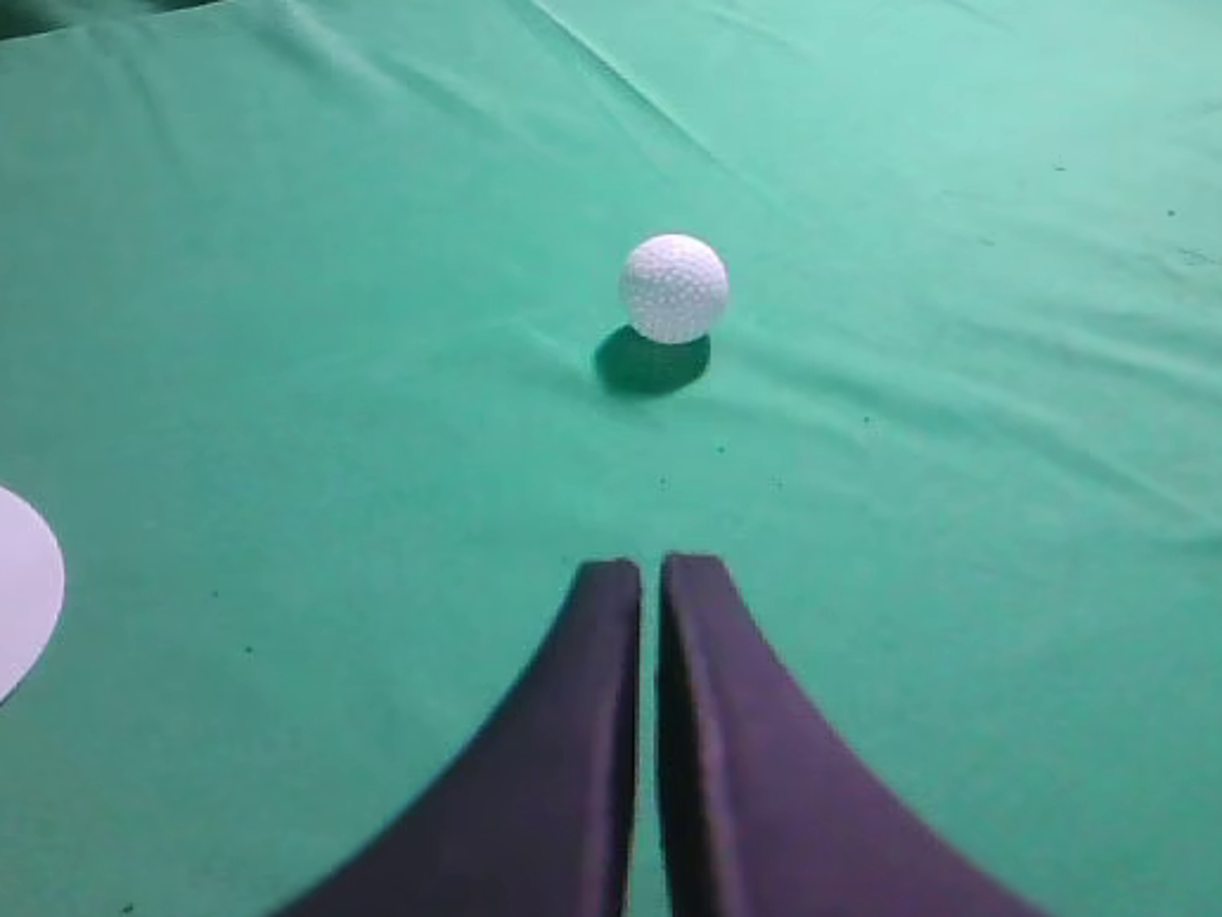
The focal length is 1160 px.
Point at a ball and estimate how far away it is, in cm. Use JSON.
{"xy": [673, 285], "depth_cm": 40.9}
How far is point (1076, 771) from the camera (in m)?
0.297
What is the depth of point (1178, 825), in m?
0.286
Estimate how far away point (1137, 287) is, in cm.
46.6
